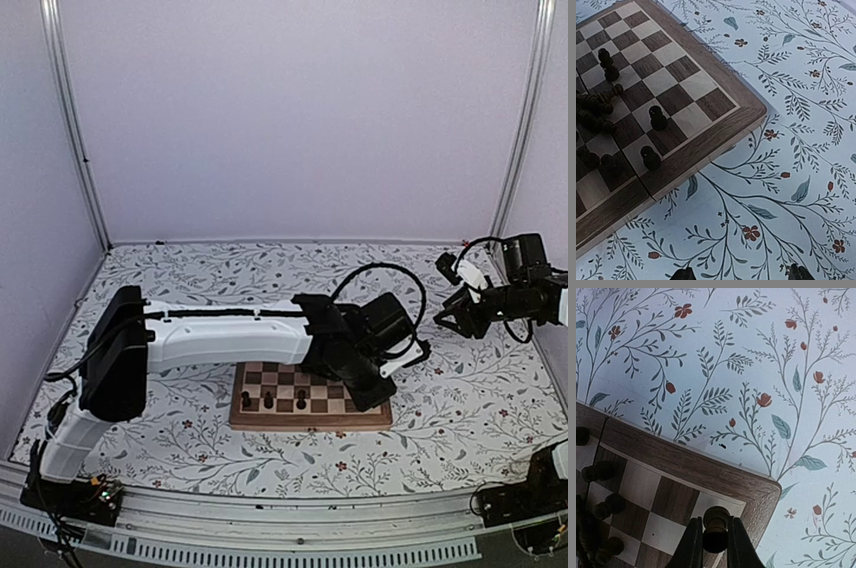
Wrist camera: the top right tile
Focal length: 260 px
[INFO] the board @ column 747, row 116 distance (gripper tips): 182 millimeters.
